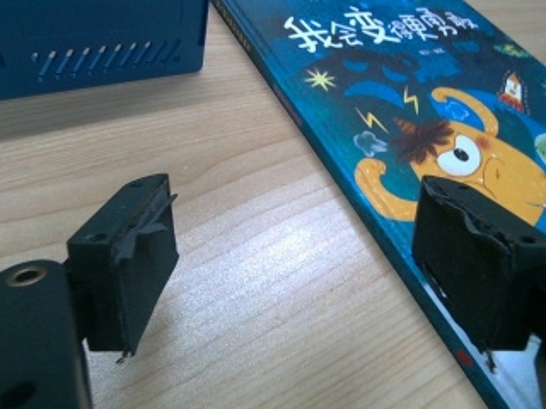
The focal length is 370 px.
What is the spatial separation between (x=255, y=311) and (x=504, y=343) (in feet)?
0.251

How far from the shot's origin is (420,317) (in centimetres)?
14.3

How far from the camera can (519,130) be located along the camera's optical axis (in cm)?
21.6

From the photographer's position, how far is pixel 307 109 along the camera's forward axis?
0.185 m

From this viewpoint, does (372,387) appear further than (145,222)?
Yes

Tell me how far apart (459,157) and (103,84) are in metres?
0.179

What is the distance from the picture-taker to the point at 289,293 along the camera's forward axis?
135 mm

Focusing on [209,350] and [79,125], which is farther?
[79,125]

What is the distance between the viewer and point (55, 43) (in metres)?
0.147

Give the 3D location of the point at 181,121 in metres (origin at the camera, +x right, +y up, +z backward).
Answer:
(-0.042, 0.038, -0.171)

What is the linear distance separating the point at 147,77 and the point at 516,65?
0.251m

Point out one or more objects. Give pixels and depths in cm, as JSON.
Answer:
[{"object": "rack", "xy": [55, 41], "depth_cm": 14.7}, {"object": "book", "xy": [441, 111], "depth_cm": 20.9}]

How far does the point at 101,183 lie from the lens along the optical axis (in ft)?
0.470

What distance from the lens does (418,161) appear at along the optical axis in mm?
181

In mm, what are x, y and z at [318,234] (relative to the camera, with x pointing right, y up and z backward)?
(19, -12, -153)

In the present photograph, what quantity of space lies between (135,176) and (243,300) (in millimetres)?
66

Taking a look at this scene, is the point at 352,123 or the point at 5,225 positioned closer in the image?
the point at 5,225

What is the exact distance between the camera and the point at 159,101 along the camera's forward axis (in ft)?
0.574
